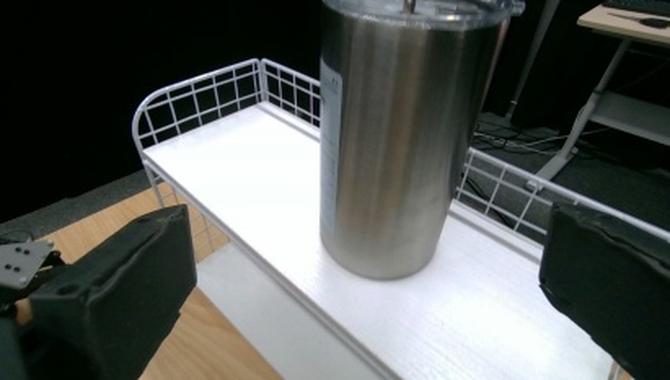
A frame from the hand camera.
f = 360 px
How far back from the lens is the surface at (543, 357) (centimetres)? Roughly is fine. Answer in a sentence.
The surface at (543, 357) has a depth from the camera of 20 centimetres.

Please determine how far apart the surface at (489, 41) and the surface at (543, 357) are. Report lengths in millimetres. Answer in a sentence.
The straight-line distance between the surface at (489, 41) and the surface at (543, 357) is 175 millimetres.

